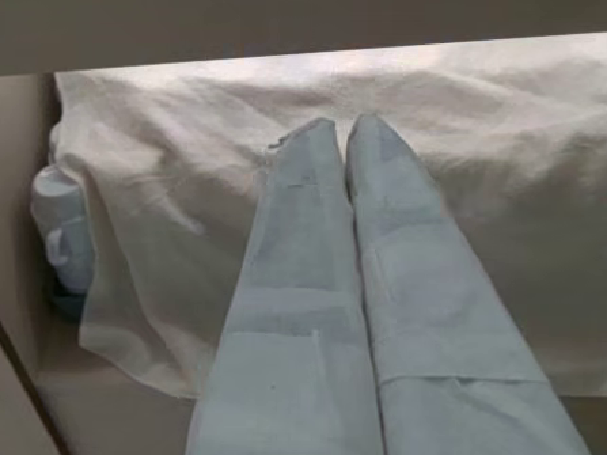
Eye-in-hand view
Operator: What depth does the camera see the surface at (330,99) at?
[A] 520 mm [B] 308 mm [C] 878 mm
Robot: [C] 878 mm
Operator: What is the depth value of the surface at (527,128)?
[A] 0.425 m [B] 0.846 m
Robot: [B] 0.846 m
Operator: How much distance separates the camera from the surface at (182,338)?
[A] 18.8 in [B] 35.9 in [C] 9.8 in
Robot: [B] 35.9 in
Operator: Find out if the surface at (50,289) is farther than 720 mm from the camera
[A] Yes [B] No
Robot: [A] Yes
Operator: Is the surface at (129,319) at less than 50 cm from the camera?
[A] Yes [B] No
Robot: [B] No
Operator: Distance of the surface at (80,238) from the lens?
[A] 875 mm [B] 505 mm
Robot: [A] 875 mm
